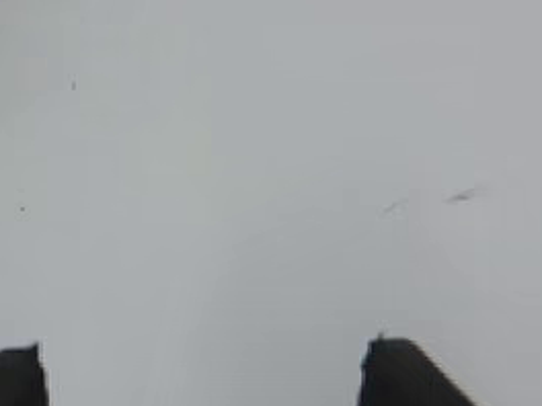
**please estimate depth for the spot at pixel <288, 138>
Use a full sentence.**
The spot at pixel <288, 138> appears at a camera distance of 403 millimeters.

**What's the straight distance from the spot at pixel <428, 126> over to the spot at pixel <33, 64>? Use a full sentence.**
The Euclidean distance from the spot at pixel <428, 126> to the spot at pixel <33, 64> measures 167 millimeters.

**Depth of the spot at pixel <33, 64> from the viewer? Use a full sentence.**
The distance between the lens and the spot at pixel <33, 64> is 426 millimeters.

